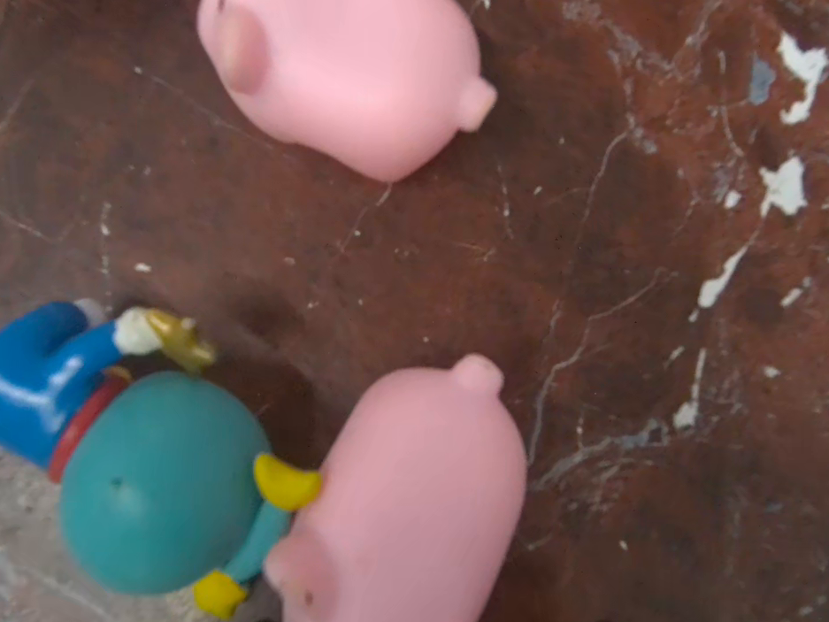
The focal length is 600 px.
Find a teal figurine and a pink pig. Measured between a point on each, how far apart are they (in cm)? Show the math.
Teal figurine: pixel (180, 497), depth ≈ 8.2 cm
Pink pig: pixel (380, 572), depth ≈ 8.4 cm
Difference across the image ≈ 2.9 cm
Depth difference = 8.4 - 8.2 = 0.2 cm
Distance = sqrt(difference across the image^2 + depth difference^2) = sqrt(2.9^2 + 0.2^2) = 2.9 cm
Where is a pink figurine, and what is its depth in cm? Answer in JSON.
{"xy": [339, 44], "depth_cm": 8.8}
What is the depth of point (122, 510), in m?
0.080
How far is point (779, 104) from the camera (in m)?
0.118
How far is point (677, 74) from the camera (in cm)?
11.7
